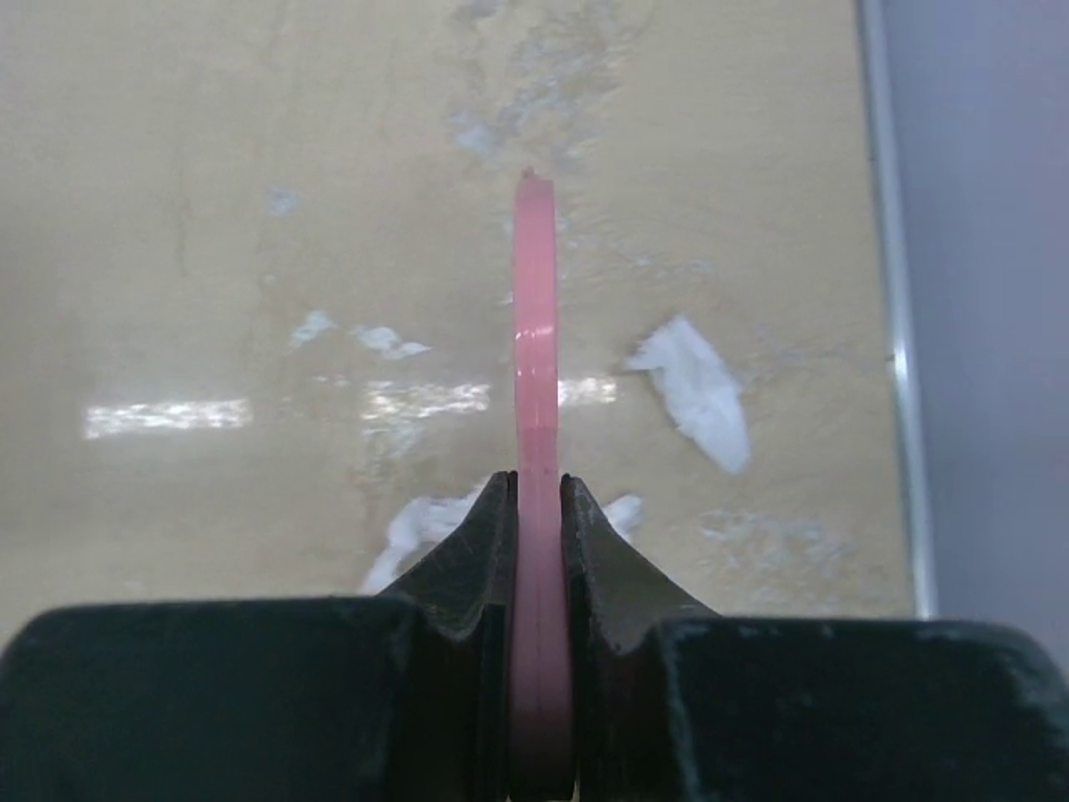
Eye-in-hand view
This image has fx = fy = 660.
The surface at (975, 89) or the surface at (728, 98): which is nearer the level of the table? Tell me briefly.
It's the surface at (728, 98).
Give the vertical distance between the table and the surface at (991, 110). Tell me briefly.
Its height is 4.0 centimetres.
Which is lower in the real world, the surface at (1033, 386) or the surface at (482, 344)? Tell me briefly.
It's the surface at (482, 344).
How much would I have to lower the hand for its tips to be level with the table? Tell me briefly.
The drop is 21.0 centimetres.
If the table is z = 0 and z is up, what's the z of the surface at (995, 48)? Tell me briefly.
Its height is 4.5 centimetres.
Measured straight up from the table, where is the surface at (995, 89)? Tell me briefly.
It's 4.3 centimetres up.
